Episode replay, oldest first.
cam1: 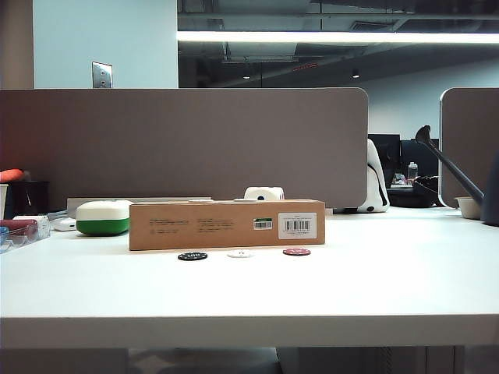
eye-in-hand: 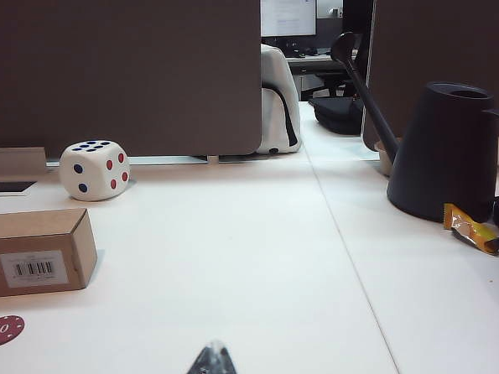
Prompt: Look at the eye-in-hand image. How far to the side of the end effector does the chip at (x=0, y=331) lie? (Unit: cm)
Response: The off-center distance of the chip at (x=0, y=331) from the gripper centerline is 22.4 centimetres left.

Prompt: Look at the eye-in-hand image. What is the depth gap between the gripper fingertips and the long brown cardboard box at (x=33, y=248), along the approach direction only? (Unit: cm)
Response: The forward offset of the long brown cardboard box at (x=33, y=248) from the gripper's fingertips along the gripper's pointing direction is 23.5 centimetres.

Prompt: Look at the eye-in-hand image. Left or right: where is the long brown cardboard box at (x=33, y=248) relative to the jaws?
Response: In the photo, the long brown cardboard box at (x=33, y=248) is found to the left of the gripper.

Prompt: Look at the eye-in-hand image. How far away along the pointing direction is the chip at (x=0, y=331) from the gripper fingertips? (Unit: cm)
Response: The approach-axis offset between the TCP and the chip at (x=0, y=331) is 16.8 centimetres.

